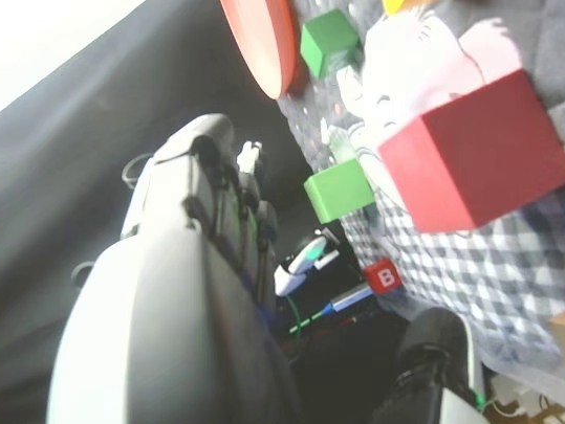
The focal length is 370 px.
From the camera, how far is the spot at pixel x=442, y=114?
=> 11.1 cm
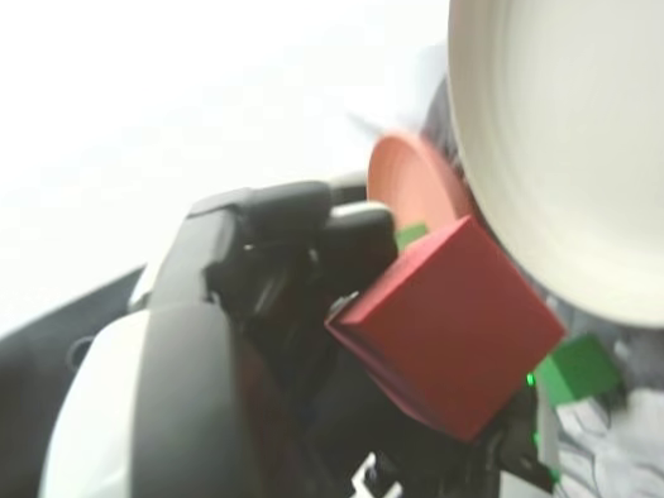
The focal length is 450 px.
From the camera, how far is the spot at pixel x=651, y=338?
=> 22.0 cm
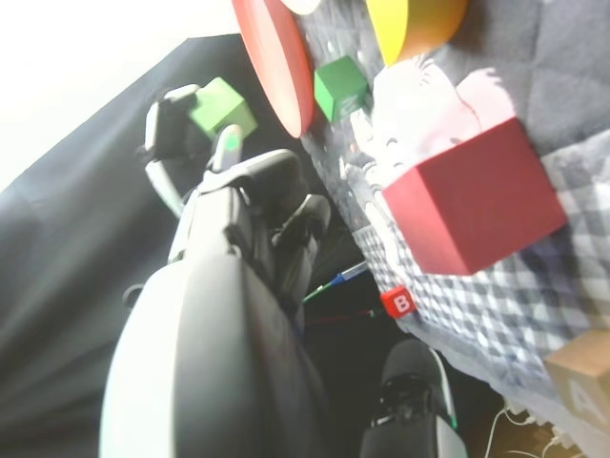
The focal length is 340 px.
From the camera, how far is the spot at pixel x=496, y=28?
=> 9.5 cm
